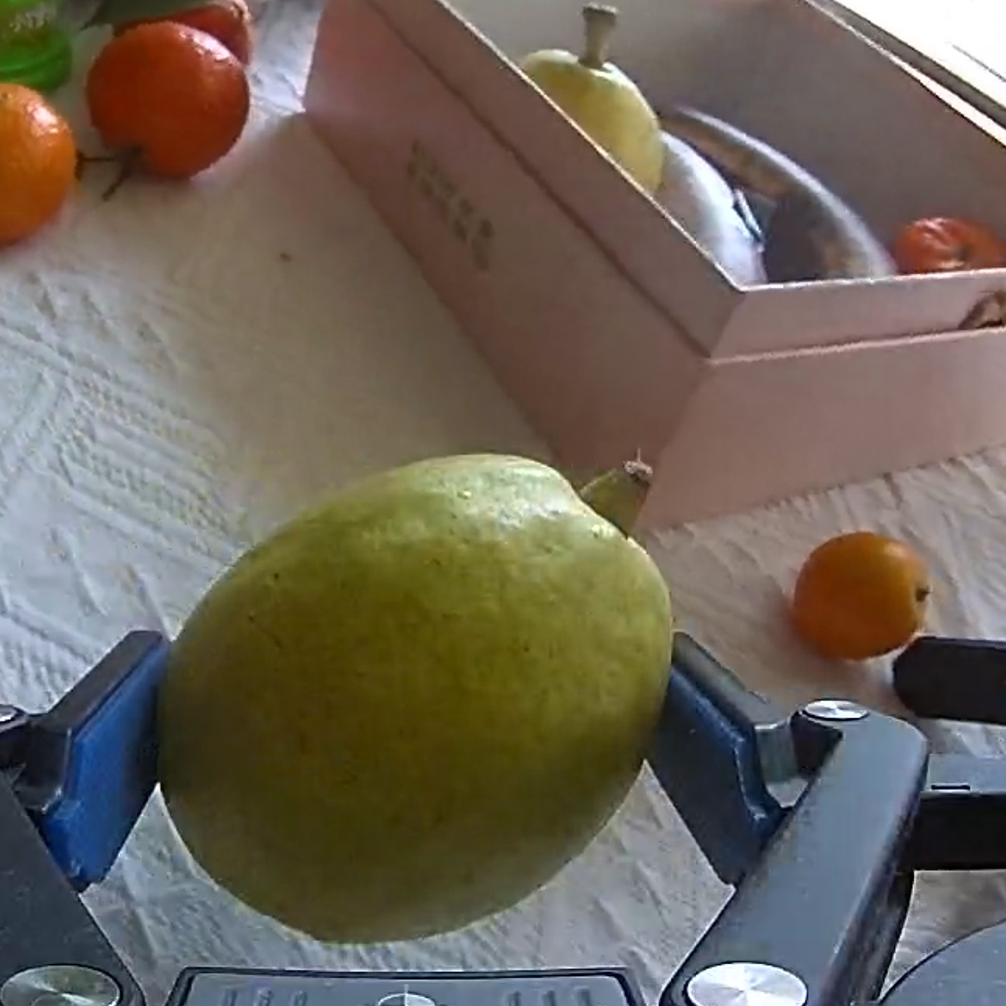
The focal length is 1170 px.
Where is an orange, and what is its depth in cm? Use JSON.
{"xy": [860, 594], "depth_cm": 23.2}
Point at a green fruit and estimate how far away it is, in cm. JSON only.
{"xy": [410, 706], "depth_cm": 11.1}
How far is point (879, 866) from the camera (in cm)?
7.5
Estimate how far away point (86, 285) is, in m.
0.279
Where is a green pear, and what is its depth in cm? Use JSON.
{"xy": [617, 108], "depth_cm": 30.0}
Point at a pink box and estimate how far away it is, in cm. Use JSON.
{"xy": [609, 326], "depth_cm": 25.3}
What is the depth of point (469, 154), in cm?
29.4
